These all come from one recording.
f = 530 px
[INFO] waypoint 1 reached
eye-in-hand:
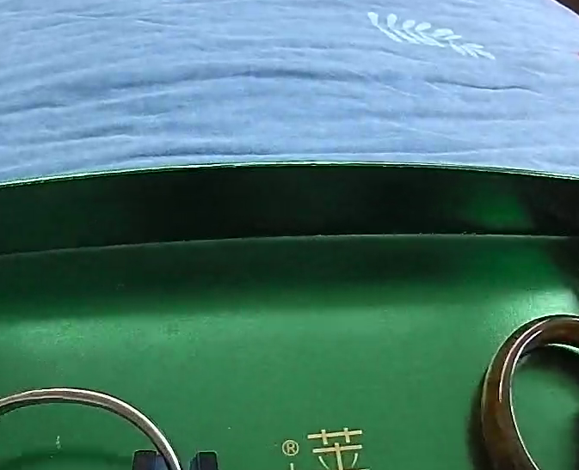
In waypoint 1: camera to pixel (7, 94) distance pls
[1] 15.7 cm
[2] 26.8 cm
2
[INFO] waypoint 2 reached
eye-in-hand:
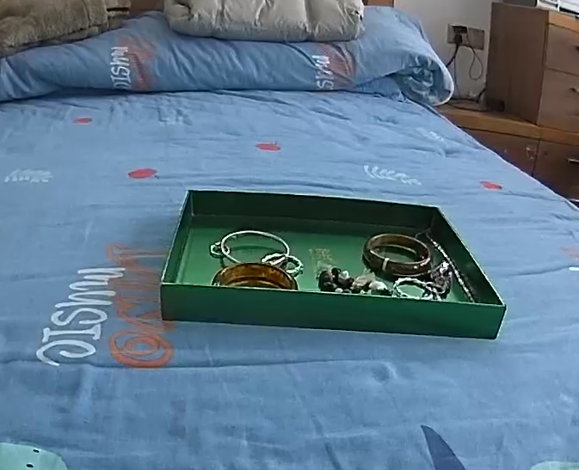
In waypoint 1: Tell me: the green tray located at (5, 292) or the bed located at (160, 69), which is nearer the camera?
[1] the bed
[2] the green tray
2
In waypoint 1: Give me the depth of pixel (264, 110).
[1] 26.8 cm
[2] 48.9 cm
1
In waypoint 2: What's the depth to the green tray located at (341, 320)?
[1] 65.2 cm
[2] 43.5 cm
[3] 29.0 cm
2
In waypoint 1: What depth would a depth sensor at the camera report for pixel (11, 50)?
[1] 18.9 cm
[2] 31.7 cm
2
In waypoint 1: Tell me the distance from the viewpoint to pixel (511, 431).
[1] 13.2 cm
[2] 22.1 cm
1
